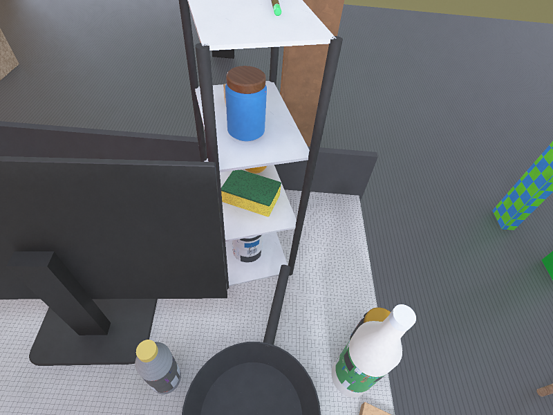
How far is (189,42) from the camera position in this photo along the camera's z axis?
0.57m

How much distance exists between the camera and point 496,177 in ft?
7.03

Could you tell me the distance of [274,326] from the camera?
67.0 centimetres

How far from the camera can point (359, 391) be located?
602 millimetres

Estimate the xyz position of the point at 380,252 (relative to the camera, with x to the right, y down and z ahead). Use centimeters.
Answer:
(53.1, 22.8, 170.0)

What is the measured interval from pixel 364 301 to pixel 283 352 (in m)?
0.24

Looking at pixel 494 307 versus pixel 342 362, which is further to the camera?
pixel 494 307

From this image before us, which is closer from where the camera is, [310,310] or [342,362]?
[342,362]

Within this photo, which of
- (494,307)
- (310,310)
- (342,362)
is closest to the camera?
(342,362)

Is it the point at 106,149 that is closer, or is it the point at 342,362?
the point at 342,362

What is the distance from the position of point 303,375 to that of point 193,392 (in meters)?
0.20

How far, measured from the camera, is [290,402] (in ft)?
2.05

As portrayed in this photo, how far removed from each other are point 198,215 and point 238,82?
7.64 inches

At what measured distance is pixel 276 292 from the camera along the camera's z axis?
0.71 m

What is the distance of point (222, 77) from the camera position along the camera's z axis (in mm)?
2713

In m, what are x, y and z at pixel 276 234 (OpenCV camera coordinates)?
(-0.001, 0.070, 0.875)

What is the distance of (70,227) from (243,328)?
1.343 ft

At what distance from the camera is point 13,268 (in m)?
0.47

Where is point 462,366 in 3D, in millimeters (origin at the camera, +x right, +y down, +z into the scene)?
(760, 650, 1359)

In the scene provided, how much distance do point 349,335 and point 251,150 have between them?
0.46 m

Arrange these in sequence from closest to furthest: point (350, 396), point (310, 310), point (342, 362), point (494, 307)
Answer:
1. point (342, 362)
2. point (350, 396)
3. point (310, 310)
4. point (494, 307)

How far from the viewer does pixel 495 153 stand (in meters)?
2.30

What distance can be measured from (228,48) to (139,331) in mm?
582
